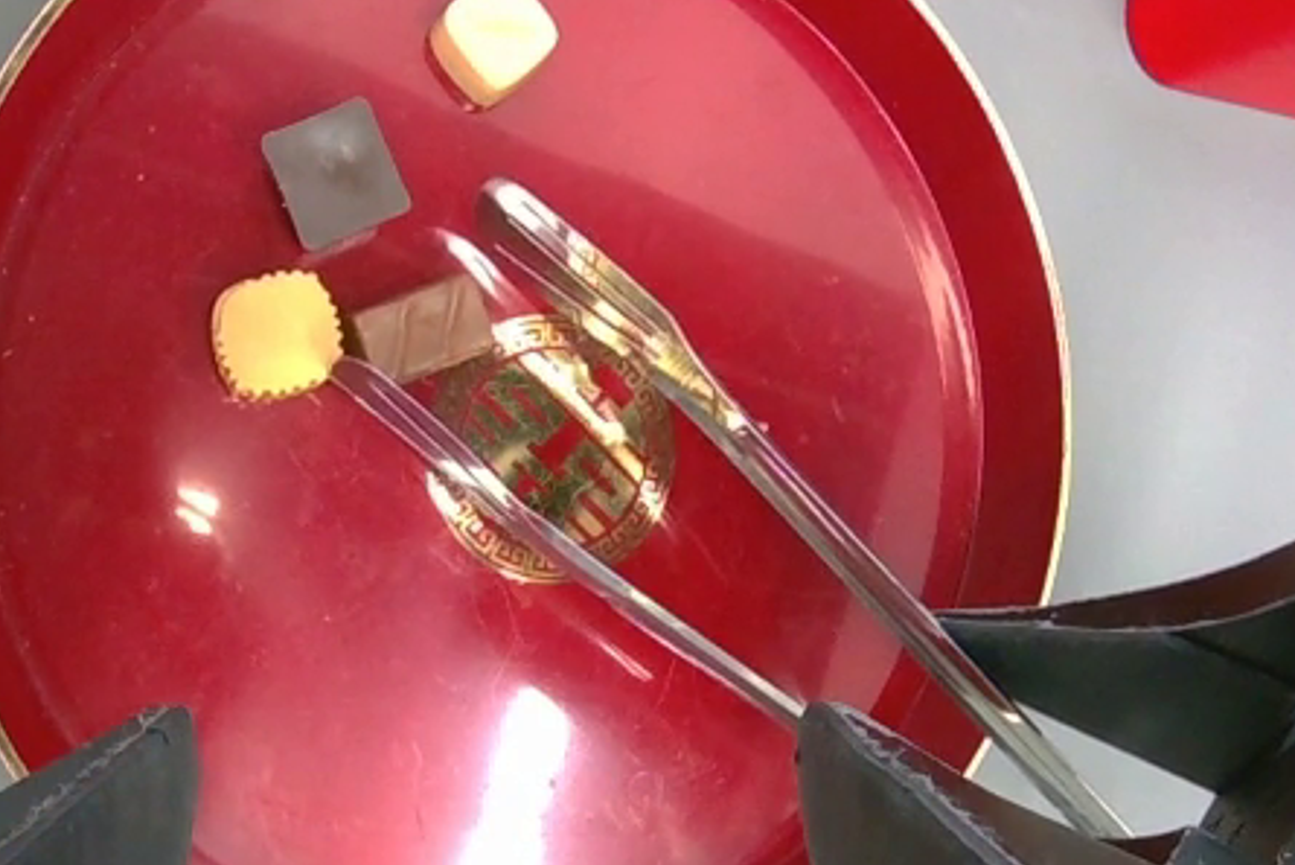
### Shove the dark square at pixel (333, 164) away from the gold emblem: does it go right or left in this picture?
left

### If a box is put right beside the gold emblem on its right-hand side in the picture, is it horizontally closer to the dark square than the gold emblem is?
no

